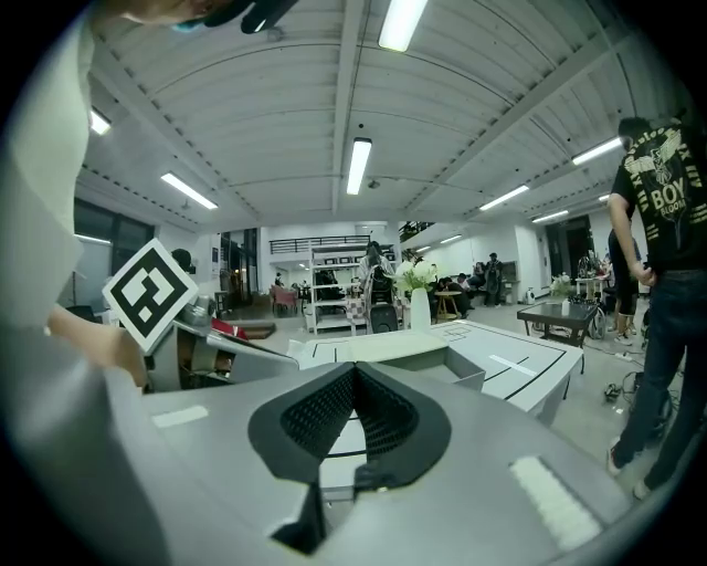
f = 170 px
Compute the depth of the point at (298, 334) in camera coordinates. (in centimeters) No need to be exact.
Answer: 320
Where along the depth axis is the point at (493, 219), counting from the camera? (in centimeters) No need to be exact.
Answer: 350
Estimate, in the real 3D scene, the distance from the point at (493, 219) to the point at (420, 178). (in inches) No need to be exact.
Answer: 104
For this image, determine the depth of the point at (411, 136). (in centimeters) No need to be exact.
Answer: 163
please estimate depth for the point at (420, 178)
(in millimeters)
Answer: 2576
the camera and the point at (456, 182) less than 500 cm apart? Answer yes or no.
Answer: Yes
